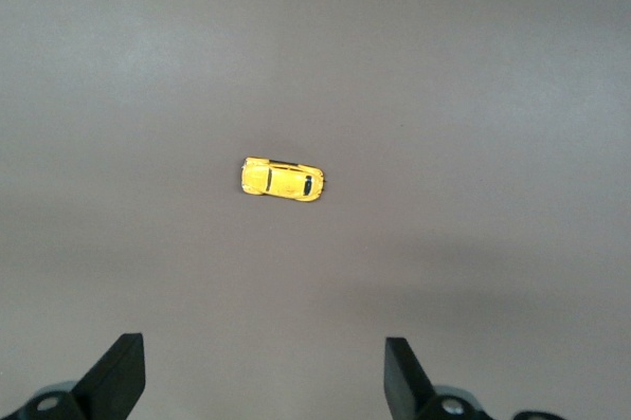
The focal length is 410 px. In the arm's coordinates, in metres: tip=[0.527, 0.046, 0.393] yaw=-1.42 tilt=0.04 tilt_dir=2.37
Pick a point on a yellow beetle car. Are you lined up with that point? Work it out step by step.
Yellow beetle car: at (293, 181)
Spot straight below the gripper: (293, 199)
Error right in the picture ≈ 0.002 m
Error up in the picture ≈ 0.028 m
Picture right, in the arm's axes = (cos(yaw), sin(yaw)) = (cos(-1.42), sin(-1.42)) = (0.150, -0.989)
Picture up, in the arm's axes = (-sin(yaw), cos(yaw)) = (0.989, 0.150)
Move = error right · picture right + error up · picture up = 0.002 · (0.150, -0.989) + 0.028 · (0.989, 0.150) = (0.028, 0.002) m
New position = tip + move = (0.527, 0.046) + (0.028, 0.002) = (0.555, 0.048) m
Length of the move = √(0.028² + 0.002²) = 0.028 m
Lined up (within 0.02 m)? 0.028 ≥ 0.02, so no
